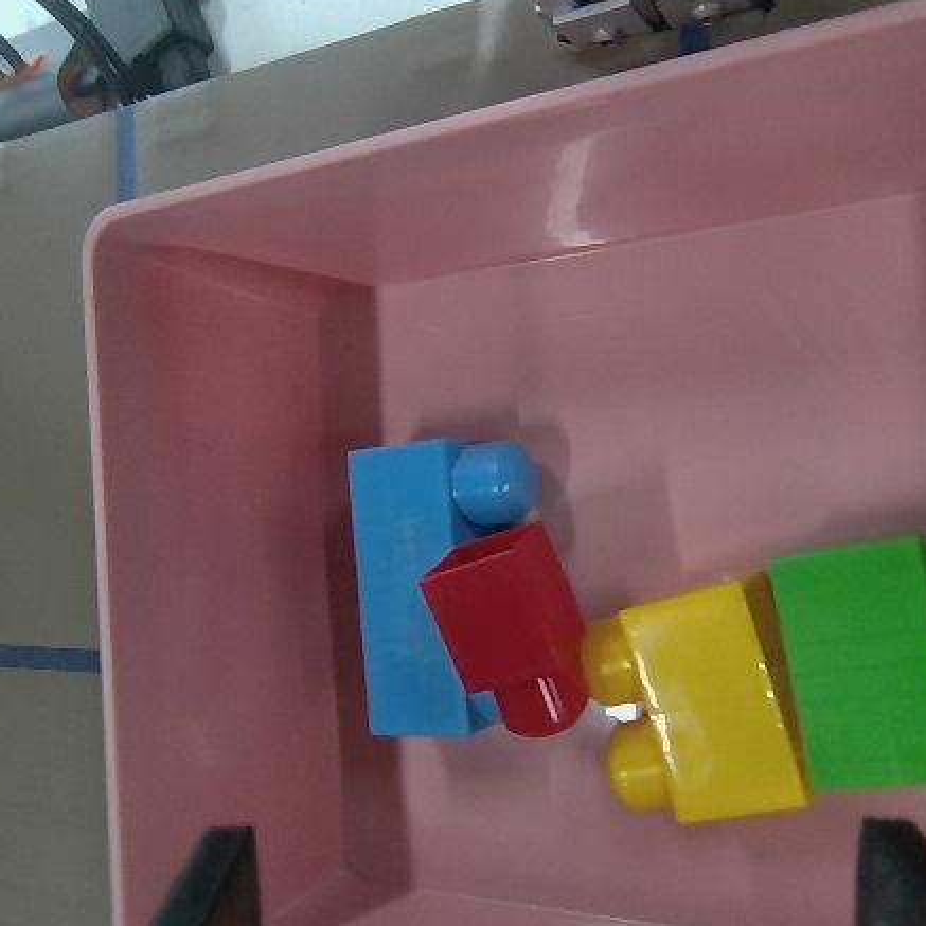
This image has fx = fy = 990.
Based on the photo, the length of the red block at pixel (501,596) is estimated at 6 cm.
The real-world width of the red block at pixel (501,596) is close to 4 cm.
